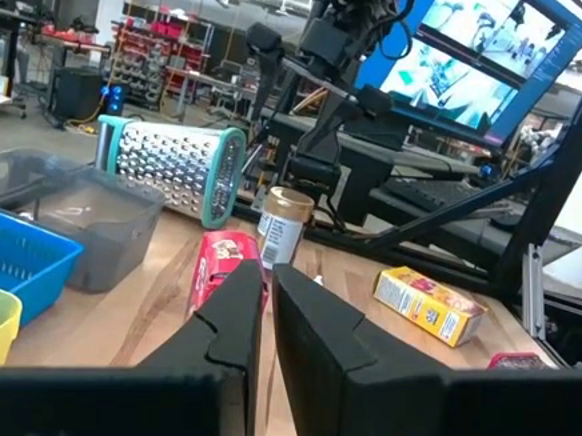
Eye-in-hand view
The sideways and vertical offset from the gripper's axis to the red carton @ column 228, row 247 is 0.01 meters to the left and 0.08 meters down.
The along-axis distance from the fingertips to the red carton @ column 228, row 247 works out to 0.19 meters.
